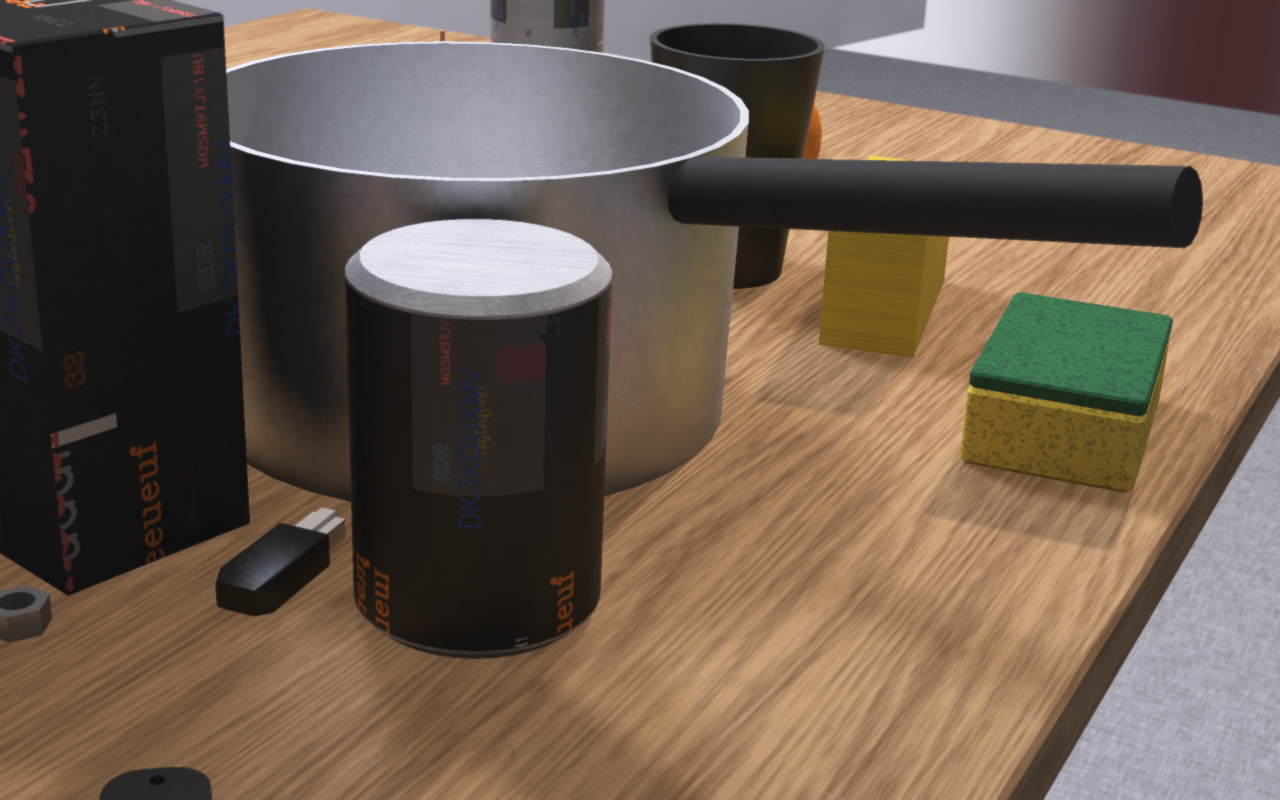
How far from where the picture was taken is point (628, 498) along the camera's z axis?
602 millimetres

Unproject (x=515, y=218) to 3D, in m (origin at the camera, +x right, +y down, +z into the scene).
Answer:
(-0.039, -0.056, 0.547)

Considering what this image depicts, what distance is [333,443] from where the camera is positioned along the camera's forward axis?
584 mm

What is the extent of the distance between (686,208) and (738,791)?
0.200 metres

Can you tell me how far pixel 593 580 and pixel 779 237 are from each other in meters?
0.320

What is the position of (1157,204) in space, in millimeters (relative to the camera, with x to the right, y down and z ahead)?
(137, -52, 468)

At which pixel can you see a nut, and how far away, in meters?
(23,613), 0.500 meters

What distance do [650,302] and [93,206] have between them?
0.181m

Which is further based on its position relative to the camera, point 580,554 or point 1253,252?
point 1253,252

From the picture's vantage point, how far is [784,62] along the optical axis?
0.753 metres

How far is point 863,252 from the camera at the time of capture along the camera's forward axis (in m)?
0.721

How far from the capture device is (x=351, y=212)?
54.7 cm

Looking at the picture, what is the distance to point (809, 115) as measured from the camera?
0.784 metres

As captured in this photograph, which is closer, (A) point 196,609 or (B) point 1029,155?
(A) point 196,609

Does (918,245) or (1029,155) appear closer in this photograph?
(918,245)

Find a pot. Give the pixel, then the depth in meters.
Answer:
(612,211), 0.558 meters

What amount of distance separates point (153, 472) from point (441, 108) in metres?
0.246

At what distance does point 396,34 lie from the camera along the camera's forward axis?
1.274 m

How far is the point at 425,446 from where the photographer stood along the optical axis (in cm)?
47.5
